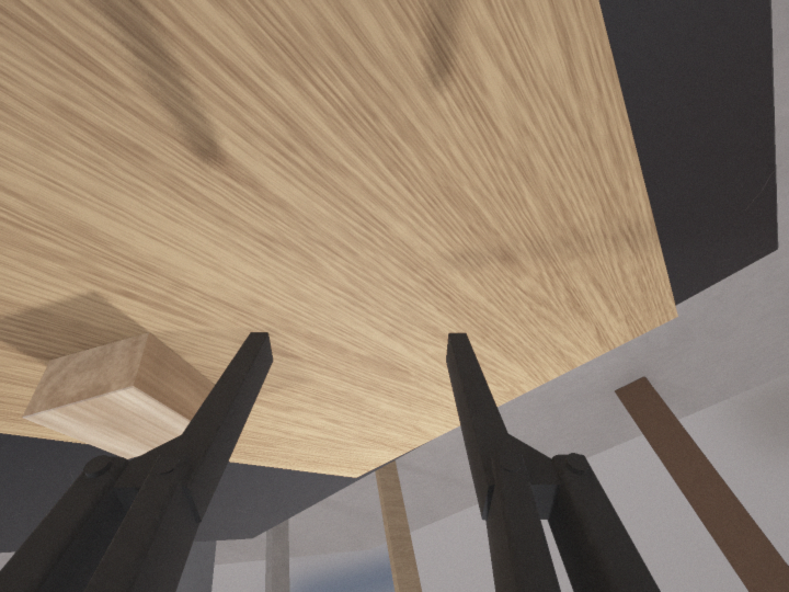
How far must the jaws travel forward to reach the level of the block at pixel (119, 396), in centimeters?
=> 1.4 cm.
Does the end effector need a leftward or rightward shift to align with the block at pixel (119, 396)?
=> Left.
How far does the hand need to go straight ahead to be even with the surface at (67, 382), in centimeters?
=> 2.2 cm.
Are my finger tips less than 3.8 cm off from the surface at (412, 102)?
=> No.
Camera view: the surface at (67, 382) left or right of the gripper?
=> Left.
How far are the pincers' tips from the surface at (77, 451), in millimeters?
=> 247 mm.
